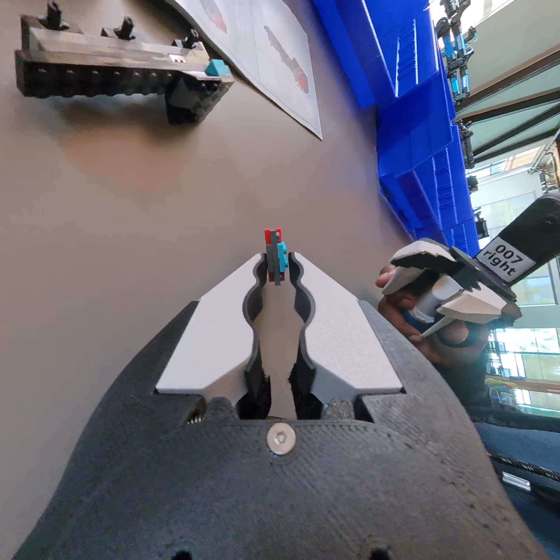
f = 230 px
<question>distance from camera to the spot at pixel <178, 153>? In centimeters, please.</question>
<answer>12.8 centimeters.</answer>
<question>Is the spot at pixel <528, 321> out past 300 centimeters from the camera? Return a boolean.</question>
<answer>True</answer>
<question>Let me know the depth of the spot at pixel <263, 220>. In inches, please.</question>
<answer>6.7 inches.</answer>
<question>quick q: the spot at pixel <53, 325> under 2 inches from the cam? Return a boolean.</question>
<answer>False</answer>
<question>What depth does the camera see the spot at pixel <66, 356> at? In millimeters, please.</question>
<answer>84 millimeters.</answer>
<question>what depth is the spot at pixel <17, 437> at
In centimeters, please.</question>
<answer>7.3 centimeters.</answer>
